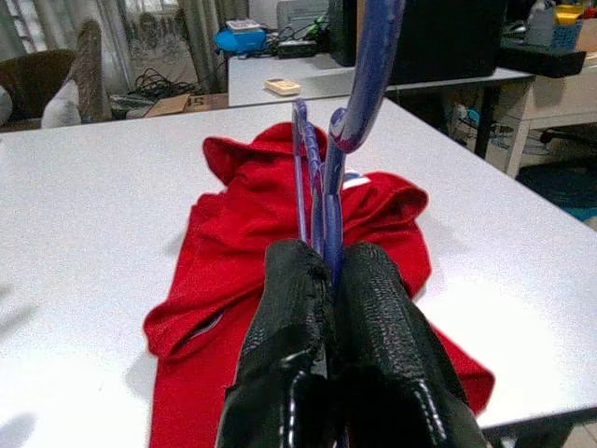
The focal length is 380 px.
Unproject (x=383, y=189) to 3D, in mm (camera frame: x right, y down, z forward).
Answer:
(74, -28, 319)

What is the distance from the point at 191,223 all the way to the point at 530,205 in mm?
331

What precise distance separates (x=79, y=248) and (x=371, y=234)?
0.885 ft

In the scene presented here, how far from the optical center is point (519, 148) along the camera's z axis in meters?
0.92

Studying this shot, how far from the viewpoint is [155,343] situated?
22.3cm

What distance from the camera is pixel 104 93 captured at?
1400mm

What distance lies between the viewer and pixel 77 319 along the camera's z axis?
279mm

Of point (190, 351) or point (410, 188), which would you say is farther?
point (410, 188)

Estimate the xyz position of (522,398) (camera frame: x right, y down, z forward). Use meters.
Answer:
(0.122, 0.093, 0.204)

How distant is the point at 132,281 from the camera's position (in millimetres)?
312

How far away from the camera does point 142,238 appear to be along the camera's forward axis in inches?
14.41

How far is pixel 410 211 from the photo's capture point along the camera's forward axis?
309 mm

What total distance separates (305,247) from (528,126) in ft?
3.30

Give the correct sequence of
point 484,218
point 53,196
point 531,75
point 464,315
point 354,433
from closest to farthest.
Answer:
point 354,433
point 464,315
point 484,218
point 53,196
point 531,75

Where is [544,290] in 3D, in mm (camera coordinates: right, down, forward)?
(180, 48, 274)

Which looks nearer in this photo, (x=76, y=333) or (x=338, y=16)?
(x=76, y=333)

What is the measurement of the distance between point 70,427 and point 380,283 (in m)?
0.22

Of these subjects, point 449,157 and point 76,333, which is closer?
point 76,333

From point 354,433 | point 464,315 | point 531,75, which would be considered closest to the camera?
point 354,433

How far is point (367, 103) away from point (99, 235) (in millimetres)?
377

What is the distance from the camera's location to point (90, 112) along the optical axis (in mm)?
1284

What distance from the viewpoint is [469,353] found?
23.0 cm

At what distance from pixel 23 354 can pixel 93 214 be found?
0.634 feet
